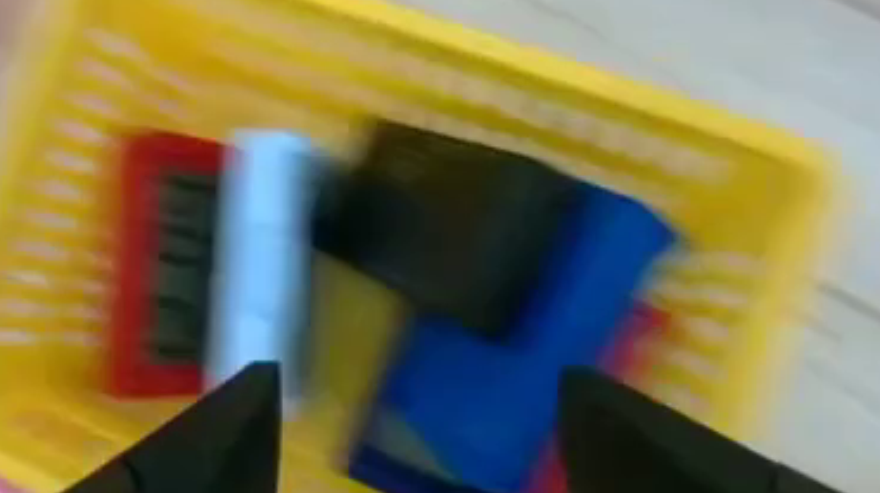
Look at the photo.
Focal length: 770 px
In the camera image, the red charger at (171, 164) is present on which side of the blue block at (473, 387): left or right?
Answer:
left
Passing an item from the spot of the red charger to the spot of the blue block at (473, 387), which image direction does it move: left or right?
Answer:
right
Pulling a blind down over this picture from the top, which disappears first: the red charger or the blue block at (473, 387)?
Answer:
the red charger
